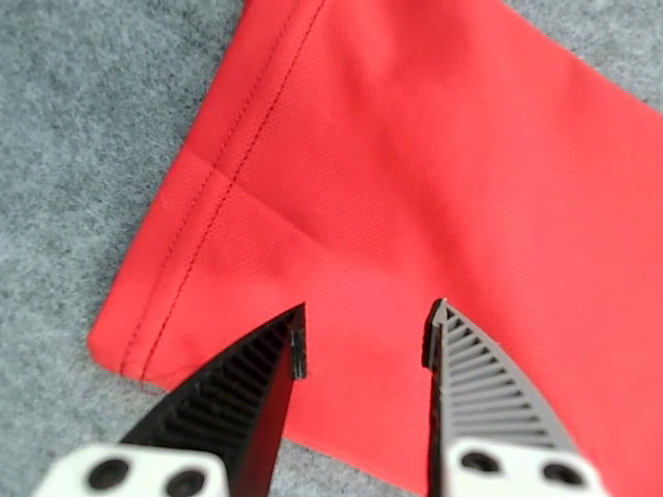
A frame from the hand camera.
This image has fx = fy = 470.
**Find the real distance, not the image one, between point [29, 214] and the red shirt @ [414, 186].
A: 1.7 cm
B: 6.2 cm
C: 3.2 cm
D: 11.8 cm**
D: 11.8 cm

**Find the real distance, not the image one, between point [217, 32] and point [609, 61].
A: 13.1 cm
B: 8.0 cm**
A: 13.1 cm

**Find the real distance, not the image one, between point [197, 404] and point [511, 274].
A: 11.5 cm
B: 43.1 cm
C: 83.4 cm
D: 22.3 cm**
A: 11.5 cm

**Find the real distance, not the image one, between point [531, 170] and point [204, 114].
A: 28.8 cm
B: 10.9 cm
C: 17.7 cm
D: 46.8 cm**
B: 10.9 cm

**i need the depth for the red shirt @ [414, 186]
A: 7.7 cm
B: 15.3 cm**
B: 15.3 cm

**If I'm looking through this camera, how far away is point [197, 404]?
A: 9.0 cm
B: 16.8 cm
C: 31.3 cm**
A: 9.0 cm

